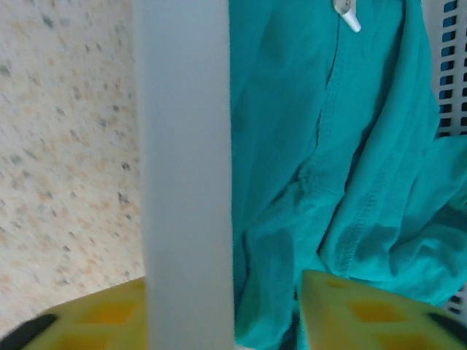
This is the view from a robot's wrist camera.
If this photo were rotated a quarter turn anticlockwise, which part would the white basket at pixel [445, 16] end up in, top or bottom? top
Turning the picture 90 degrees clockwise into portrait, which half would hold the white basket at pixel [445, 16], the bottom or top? bottom
